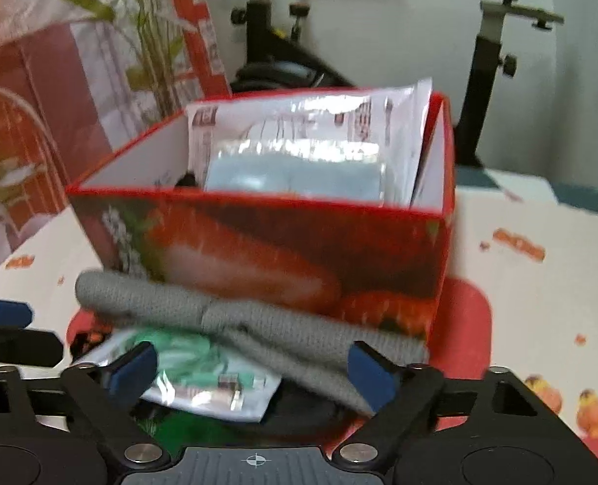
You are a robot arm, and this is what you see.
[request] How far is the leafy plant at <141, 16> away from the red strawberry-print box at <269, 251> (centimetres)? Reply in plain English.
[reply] In the real scene, the leafy plant at <141, 16> and the red strawberry-print box at <269, 251> are separated by 68cm, point to point.
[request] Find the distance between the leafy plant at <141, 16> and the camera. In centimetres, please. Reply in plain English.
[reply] The leafy plant at <141, 16> appears at a camera distance of 60cm.
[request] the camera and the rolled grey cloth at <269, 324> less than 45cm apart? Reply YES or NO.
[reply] YES.
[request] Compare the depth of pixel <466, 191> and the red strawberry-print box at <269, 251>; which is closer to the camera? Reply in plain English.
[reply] Depth-wise, of pixel <466, 191> and the red strawberry-print box at <269, 251>, the nearer is the red strawberry-print box at <269, 251>.
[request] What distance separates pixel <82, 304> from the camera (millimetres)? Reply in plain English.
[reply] Pixel <82, 304> appears at a camera distance of 292mm.
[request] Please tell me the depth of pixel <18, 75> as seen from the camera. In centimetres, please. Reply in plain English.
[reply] Pixel <18, 75> is at a depth of 41cm.
